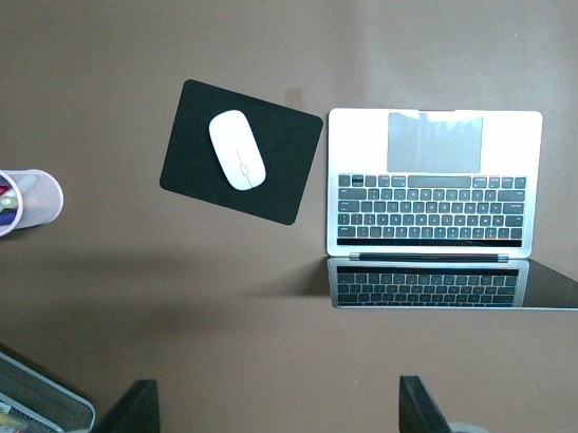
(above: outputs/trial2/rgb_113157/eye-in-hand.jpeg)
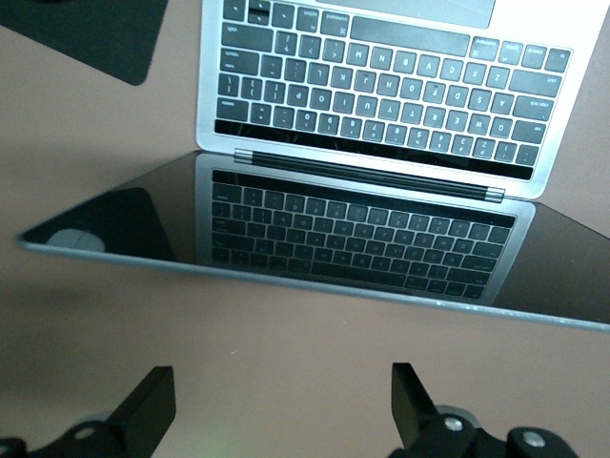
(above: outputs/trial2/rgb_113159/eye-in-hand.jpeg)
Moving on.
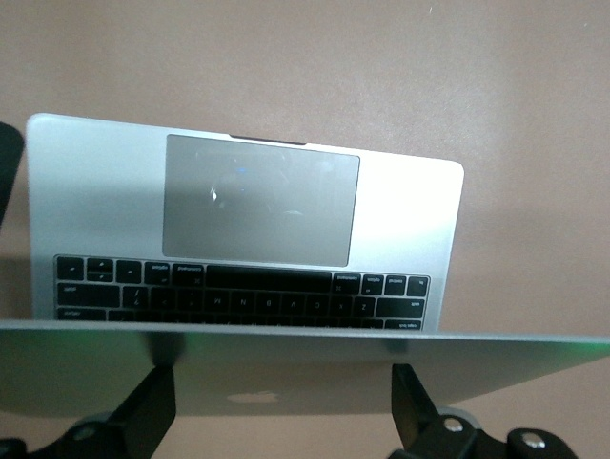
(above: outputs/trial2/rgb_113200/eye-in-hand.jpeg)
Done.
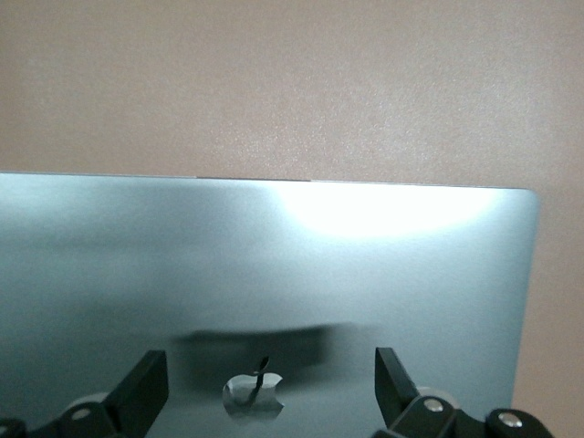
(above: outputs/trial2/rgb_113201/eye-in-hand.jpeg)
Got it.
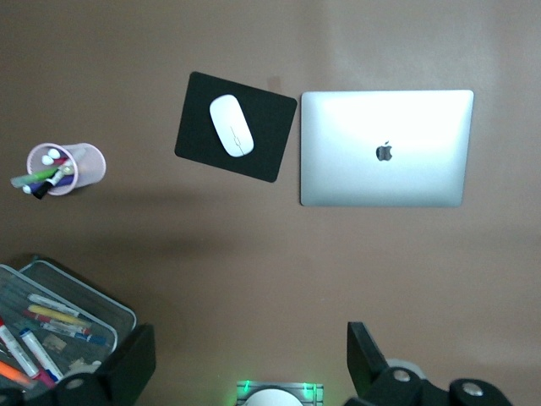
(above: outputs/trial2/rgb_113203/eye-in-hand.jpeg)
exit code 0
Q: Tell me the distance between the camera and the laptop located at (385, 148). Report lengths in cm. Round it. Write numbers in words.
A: Sixty centimetres
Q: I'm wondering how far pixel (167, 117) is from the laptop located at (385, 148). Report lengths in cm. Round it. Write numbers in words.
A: Forty-one centimetres
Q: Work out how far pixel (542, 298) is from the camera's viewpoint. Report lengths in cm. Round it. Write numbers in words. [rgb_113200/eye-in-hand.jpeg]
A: Thirty-two centimetres
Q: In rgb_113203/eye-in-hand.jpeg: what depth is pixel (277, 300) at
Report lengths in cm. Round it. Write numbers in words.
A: Sixty-nine centimetres
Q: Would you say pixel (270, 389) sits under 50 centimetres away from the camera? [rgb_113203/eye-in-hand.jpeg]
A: No
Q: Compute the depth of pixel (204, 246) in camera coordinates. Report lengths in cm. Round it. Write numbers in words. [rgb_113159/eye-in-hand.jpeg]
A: Fifteen centimetres
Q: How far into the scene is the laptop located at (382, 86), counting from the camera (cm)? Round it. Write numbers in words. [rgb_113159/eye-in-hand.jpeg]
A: Twenty-nine centimetres
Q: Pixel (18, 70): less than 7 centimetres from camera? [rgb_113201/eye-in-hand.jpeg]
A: No
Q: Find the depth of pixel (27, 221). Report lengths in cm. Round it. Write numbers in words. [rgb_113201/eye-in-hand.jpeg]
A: Sixteen centimetres
